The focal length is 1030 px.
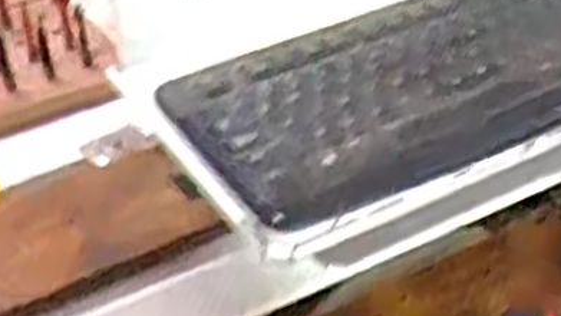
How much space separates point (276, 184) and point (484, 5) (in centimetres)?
21.4

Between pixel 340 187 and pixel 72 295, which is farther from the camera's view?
pixel 72 295

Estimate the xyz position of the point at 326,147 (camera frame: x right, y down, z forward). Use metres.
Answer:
(0.025, -0.006, 0.557)

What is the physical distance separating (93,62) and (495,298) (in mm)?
365

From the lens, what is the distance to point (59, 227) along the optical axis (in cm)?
63.3

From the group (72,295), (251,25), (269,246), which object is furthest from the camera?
(251,25)

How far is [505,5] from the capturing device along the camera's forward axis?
664 millimetres

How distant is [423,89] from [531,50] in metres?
0.08

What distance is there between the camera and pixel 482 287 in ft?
2.47

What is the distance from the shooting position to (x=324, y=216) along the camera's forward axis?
54.6cm

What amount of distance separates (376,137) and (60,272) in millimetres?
201

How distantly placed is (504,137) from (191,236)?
0.627 ft

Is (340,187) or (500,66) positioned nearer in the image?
(340,187)

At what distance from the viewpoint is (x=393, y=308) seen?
0.74m

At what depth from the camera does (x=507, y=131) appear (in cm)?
58.0

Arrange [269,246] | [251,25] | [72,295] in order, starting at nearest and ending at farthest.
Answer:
[269,246]
[72,295]
[251,25]

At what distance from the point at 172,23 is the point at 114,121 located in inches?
3.41

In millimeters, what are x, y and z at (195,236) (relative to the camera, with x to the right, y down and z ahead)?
(-50, 46, 613)

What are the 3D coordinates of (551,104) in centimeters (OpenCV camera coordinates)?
(15.9, -3.2, 59.9)

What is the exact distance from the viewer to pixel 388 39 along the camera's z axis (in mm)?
640

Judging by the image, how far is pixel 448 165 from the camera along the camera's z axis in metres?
0.56

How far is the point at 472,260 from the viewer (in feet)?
2.46

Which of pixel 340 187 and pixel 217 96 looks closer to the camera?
pixel 340 187
